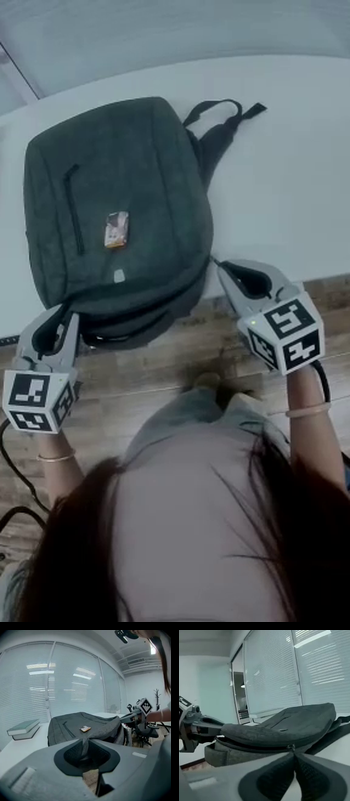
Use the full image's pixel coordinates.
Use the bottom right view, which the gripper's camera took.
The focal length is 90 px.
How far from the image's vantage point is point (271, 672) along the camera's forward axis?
0.982 metres

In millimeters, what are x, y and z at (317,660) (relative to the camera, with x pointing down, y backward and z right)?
(-429, -503, 372)

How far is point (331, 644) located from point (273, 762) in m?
0.765

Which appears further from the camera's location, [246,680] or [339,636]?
[246,680]

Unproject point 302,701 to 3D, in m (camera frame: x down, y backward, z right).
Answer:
(-0.118, -0.700, 0.316)

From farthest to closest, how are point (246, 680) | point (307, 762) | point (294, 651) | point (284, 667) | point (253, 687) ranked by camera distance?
1. point (246, 680)
2. point (253, 687)
3. point (284, 667)
4. point (294, 651)
5. point (307, 762)

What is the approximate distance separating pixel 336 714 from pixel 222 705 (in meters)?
2.333

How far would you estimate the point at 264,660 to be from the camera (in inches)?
41.95

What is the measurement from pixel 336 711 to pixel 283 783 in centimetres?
61.8

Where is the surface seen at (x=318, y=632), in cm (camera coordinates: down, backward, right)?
(-66.1, -42.7, 36.3)

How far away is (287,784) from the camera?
0.300 ft

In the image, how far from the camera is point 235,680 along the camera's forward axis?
240.6 cm

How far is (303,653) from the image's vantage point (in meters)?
0.588

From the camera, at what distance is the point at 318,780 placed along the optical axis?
0.056 m

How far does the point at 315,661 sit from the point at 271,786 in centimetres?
75.6

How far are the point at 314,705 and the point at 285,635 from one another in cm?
86.6

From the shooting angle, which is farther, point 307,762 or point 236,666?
point 236,666

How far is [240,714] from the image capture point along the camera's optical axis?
2553 mm

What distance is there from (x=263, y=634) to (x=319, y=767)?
1542 mm

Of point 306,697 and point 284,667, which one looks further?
point 284,667

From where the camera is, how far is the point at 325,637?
1.303ft

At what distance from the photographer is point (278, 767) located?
0.262 feet

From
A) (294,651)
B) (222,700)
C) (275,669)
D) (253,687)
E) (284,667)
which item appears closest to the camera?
(294,651)
